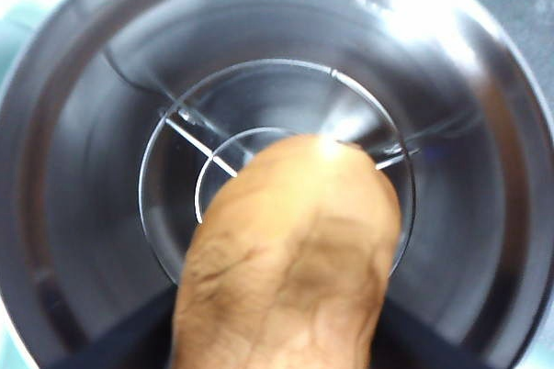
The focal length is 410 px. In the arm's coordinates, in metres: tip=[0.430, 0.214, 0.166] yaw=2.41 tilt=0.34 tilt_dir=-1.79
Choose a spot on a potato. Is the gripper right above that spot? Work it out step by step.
Potato: at (283, 290)
Spot straight below the gripper: (270, 296)
Offset right in the picture ≈ 0.009 m
Offset up in the picture ≈ 0.014 m
Picture right, in the arm's axes = (cos(yaw), sin(yaw)) = (cos(2.41), sin(2.41)) = (-0.744, 0.668)
Picture up, in the arm's axes = (-sin(yaw), cos(yaw)) = (-0.668, -0.744)
Move = offset right * picture right + offset up * picture up = 0.009 * (-0.744, 0.668) + 0.014 * (-0.668, -0.744) = (-0.016, -0.004) m
Target = tip + move = (0.430, 0.214) + (-0.016, -0.004) = (0.414, 0.210) m
Distance to move = sqrt((-0.016)^2 + (-0.004)^2) = 0.016 m
Lined up (within 0.02 m)? 0.016 < 0.02, so yes
